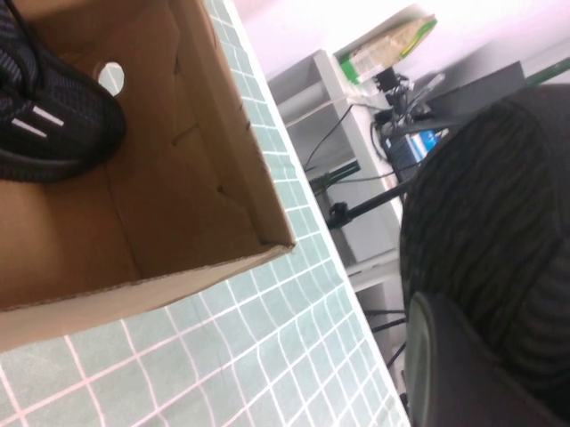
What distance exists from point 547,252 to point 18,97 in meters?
0.27

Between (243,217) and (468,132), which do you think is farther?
(243,217)

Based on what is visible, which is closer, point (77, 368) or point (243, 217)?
point (77, 368)

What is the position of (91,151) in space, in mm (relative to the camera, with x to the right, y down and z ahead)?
(-122, -45, 349)

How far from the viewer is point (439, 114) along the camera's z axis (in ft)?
5.33

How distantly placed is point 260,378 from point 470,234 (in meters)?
0.37

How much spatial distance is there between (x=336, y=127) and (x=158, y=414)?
0.88 metres

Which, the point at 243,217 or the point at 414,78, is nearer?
the point at 243,217

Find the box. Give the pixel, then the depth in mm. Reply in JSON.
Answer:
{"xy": [205, 160], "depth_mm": 361}

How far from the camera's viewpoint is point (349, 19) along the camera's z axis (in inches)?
43.79

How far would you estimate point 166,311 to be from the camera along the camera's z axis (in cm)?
39.4

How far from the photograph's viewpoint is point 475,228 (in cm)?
12.0

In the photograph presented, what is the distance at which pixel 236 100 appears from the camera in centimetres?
36.5

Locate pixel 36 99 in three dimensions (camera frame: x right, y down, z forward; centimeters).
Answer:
(-13.0, -6.6, 29.0)

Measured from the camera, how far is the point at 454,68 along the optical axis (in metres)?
1.65

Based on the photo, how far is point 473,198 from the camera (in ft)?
0.41

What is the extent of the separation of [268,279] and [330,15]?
715 mm

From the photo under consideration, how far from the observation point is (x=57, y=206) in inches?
13.63
